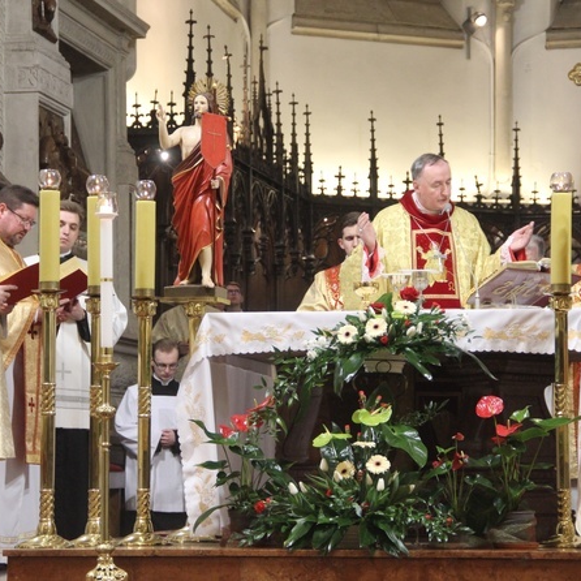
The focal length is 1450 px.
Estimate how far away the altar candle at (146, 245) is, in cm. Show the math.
Opposite edges: (145, 200), (144, 289)
Actual size ~ 30.2 cm
Size in pixels = sqrt((145 - 144)**2 + (289 - 200)**2) = 89 px
Distance = focal length * actual size / size in pixels = 1450 * 30.2 / 89 = 492.0 cm
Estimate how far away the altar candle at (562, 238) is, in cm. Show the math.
Opposite edges: (561, 192), (560, 285)
Actual size ~ 31.6 cm
Size in pixels = sqrt((561 - 560)**2 + (285 - 192)**2) = 93 px
Distance = focal length * actual size / size in pixels = 1450 * 31.6 / 93 = 492.7 cm
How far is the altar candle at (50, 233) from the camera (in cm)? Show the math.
Opposite edges: (49, 189), (49, 283)
Actual size ~ 31.5 cm
Size in pixels = 283 - 189 = 94 px
Distance = focal length * actual size / size in pixels = 1450 * 31.5 / 94 = 485.9 cm
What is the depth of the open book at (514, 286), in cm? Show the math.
Opposite edges: (467, 301), (550, 293)
Actual size ~ 33.7 cm
Size in pixels = sqrt((550 - 467)**2 + (301 - 293)**2) = 83 px
Distance = focal length * actual size / size in pixels = 1450 * 33.7 / 83 = 588.7 cm
